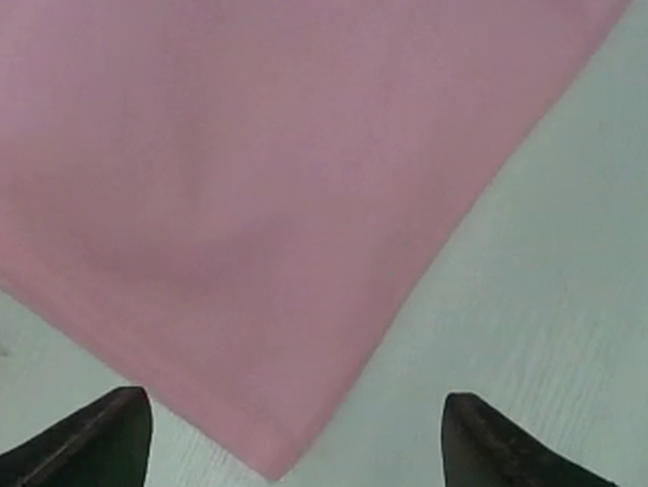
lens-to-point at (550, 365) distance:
35 centimetres
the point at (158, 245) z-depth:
37 centimetres
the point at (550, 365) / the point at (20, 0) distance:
31 centimetres
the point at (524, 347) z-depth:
36 centimetres
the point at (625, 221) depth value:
36 centimetres
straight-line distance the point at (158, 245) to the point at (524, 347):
18 centimetres
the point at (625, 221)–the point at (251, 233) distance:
17 centimetres
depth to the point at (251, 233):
37 centimetres
